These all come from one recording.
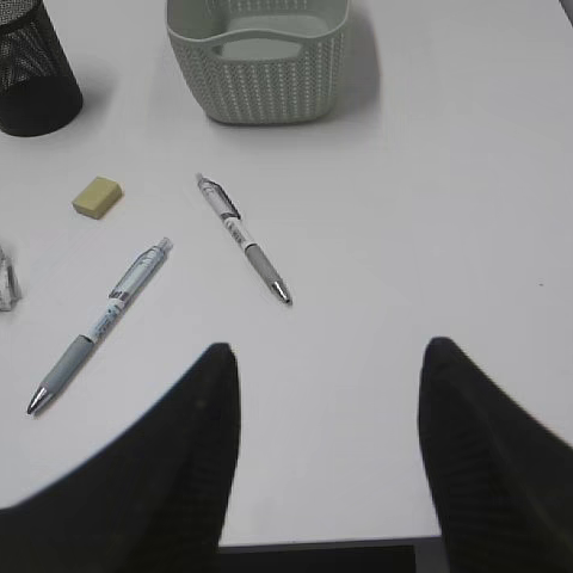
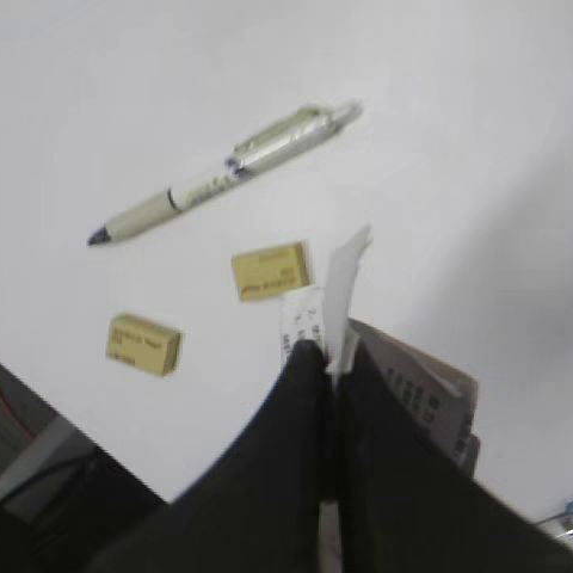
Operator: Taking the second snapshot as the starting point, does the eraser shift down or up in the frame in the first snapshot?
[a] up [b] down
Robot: a
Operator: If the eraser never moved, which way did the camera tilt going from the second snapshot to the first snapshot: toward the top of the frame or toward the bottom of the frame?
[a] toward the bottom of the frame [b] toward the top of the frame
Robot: a
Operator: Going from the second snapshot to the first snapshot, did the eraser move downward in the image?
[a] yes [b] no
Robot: b
